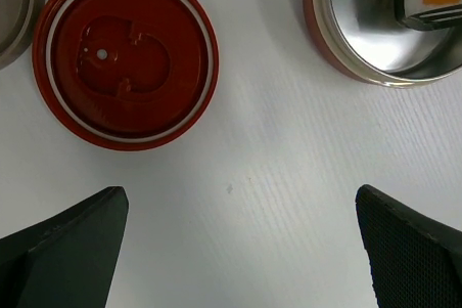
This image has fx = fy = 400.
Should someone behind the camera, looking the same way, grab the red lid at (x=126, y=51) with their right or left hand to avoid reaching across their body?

Left.

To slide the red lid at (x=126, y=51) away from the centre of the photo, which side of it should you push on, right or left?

Right.

